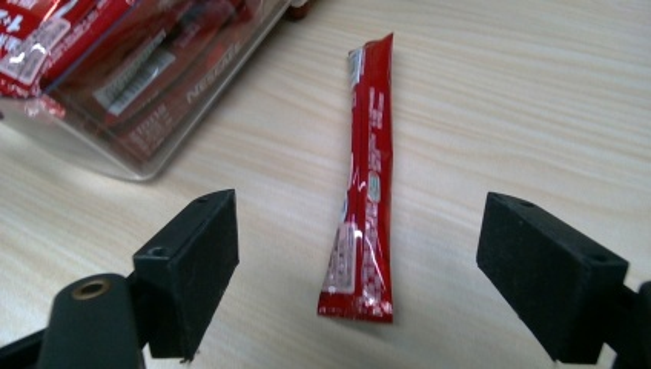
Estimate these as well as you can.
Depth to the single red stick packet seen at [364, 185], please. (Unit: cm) The camera is 13.6 cm from the single red stick packet seen at [364, 185].
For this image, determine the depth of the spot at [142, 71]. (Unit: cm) Around 12.0 cm.
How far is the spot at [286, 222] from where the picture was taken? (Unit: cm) About 14.1 cm.
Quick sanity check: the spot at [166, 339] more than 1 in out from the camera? yes
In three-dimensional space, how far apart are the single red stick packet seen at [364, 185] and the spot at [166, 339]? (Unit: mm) About 90 mm apart.
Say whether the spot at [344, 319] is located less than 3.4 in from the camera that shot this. no
